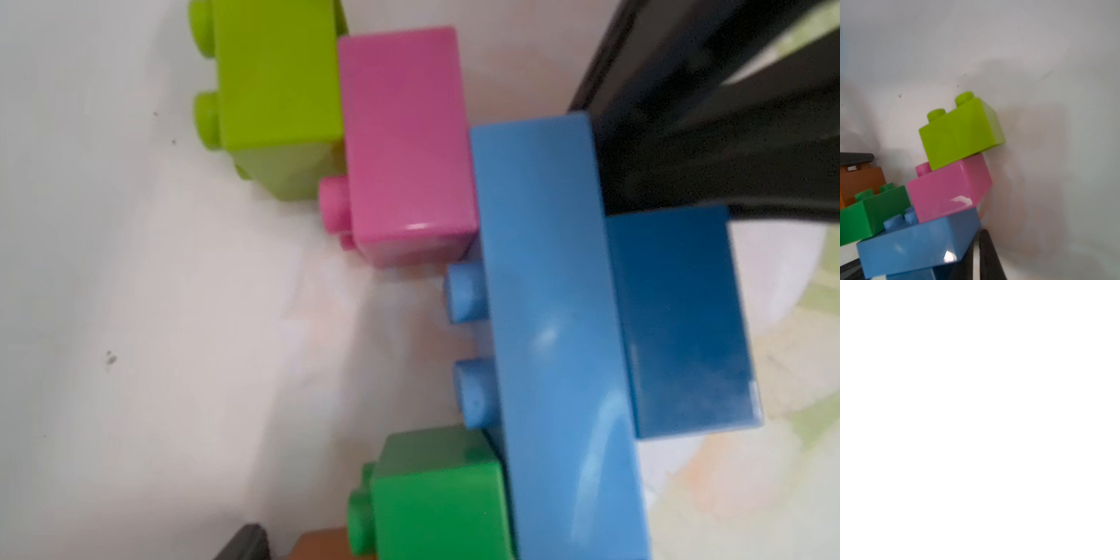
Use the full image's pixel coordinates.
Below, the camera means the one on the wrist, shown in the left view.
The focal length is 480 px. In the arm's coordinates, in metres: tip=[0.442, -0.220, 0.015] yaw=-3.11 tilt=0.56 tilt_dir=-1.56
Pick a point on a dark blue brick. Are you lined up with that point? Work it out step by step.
Dark blue brick: pixel (682, 324)
Where the gripper would land: (433, 553)
Offset right in the picture ≈ 0.039 m
Offset up in the picture ≈ 0.042 m
Picture right, in the arm's axes = (cos(yaw), sin(yaw)) = (cos(-3.11), sin(-3.11)) = (-1.000, -0.032)
Picture up, in the arm's axes = (-sin(yaw), cos(yaw)) = (0.032, -1.000)
Move = offset right × picture right + offset up × picture up = 0.039 × (-1.000, -0.032) + 0.042 × (0.032, -1.000) = (-0.038, -0.043) m
Goal = tip + move = (0.442, -0.220) + (-0.038, -0.043) = (0.404, -0.263) m
Distance to move = √((-0.038)² + (-0.043)²) = 0.057 m
Lined up (within 0.02 m)? 0.057 ≥ 0.02, so no
